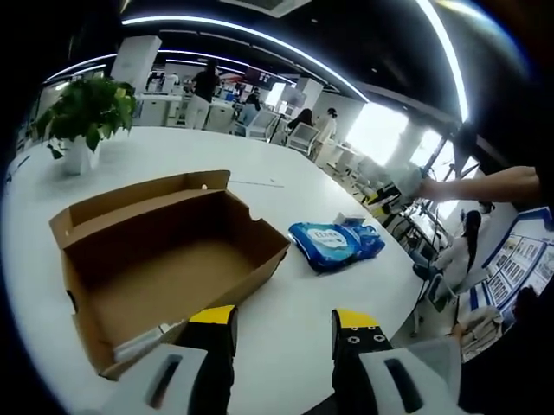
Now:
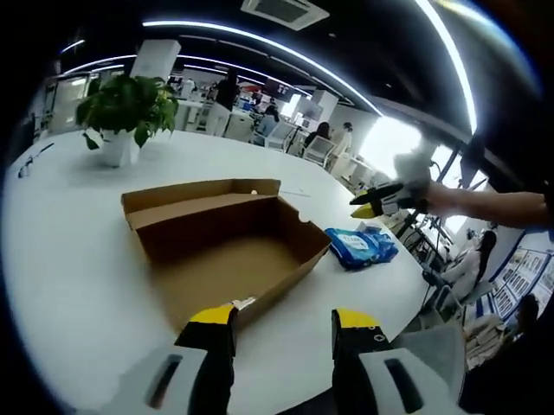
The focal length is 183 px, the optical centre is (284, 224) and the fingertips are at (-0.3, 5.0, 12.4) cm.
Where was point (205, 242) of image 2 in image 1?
[143, 252]
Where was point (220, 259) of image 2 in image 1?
[159, 271]
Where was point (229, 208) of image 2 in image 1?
[169, 209]
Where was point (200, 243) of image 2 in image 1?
[137, 254]
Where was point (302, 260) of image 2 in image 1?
[254, 267]
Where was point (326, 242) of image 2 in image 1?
[283, 244]
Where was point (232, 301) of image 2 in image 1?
[161, 325]
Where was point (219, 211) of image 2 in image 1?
[157, 213]
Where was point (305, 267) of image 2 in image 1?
[259, 275]
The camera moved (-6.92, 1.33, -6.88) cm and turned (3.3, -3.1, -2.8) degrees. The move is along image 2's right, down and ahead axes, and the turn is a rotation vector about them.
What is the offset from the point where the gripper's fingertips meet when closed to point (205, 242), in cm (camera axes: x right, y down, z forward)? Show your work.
Same point in image 1: (143, 252)
Lens distortion: too large to triangulate
Depth ≈ 29.6 cm
Right of the camera ≈ -13.8 cm
Down from the camera ≈ 3.1 cm
From the fingertips = (right, down, depth) - fingertips = (-13.8, 3.1, 29.6) - (-0.3, 5.0, 12.4) = (-13.5, -1.9, 17.2) cm
Would closing now pinch that exact spot? no
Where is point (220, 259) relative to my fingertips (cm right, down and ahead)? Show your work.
Same point in image 1: (159, 271)
Lens distortion: too large to triangulate
Depth ≈ 30.0 cm
Right of the camera ≈ -11.2 cm
Down from the camera ≈ 6.1 cm
From the fingertips = (right, down, depth) - fingertips = (-11.2, 6.1, 30.0) - (-0.3, 5.0, 12.4) = (-10.9, 1.1, 17.6) cm
Would closing now pinch that exact spot? no
